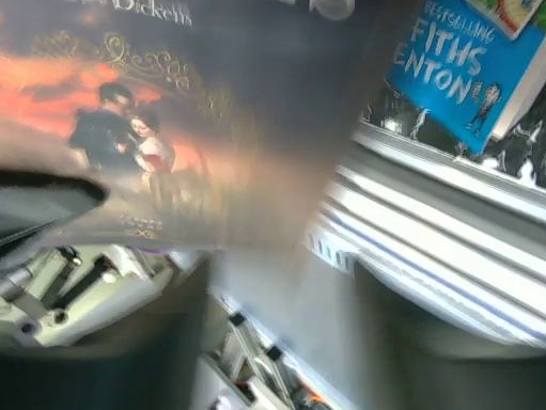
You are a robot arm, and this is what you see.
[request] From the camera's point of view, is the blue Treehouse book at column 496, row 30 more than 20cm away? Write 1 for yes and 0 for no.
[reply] 0
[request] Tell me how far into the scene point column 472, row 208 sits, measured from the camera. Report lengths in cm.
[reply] 23.4
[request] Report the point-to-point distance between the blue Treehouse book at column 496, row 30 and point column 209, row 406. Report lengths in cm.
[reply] 258.2
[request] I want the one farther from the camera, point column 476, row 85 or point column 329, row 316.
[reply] point column 329, row 316
